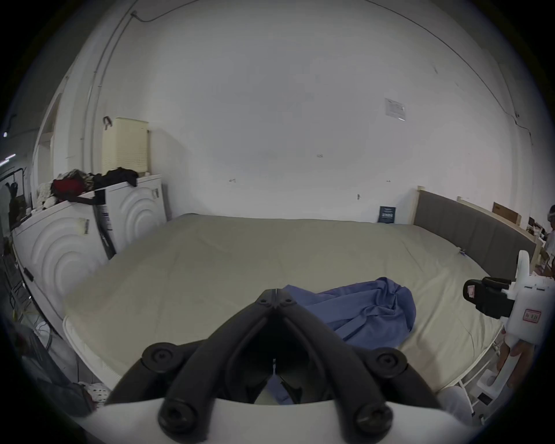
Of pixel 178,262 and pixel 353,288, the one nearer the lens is pixel 353,288.
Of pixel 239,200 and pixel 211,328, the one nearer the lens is pixel 211,328.
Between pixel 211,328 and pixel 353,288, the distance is 16 inches.
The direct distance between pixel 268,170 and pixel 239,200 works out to 12 inches.
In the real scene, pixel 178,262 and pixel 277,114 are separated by 43 inches, point to point.
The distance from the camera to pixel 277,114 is 40 inches.
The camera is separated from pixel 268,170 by 45 inches.
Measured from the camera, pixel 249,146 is 43 inches away.
